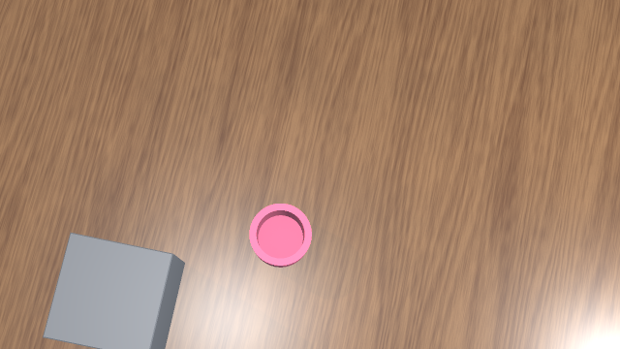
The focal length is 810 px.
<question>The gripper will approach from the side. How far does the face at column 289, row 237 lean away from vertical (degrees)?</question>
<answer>90</answer>
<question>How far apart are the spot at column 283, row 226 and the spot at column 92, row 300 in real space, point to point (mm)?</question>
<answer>113</answer>
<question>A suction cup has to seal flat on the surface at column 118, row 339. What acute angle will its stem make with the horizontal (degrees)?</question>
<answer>90</answer>
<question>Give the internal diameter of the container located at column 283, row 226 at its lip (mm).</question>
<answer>26</answer>
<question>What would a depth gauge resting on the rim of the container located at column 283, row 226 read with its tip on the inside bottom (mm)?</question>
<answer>16</answer>
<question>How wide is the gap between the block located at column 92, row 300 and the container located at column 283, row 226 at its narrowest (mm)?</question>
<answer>38</answer>
